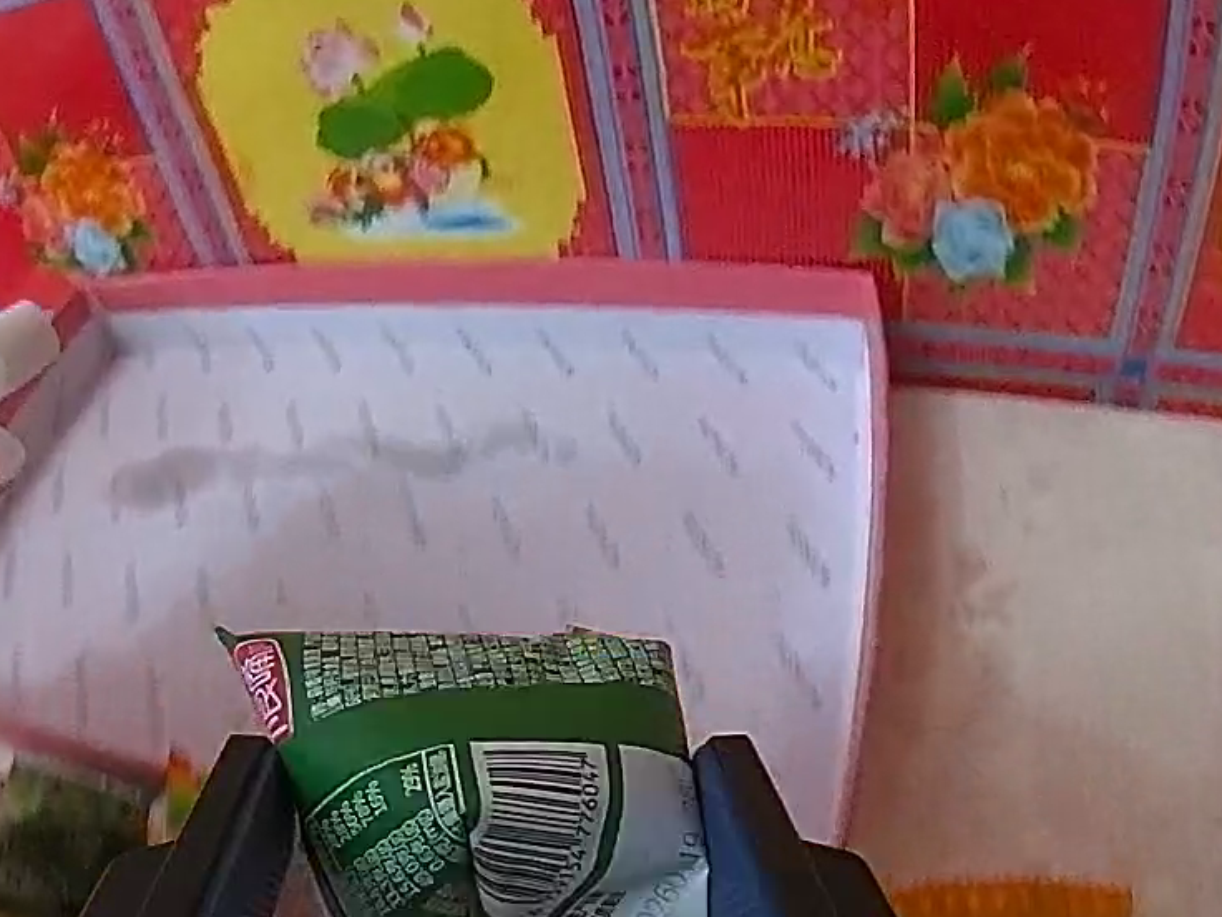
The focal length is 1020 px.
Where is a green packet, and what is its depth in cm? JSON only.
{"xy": [488, 788], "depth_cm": 10.1}
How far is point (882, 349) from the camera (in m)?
0.245
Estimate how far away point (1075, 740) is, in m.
0.196
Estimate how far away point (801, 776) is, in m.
0.204
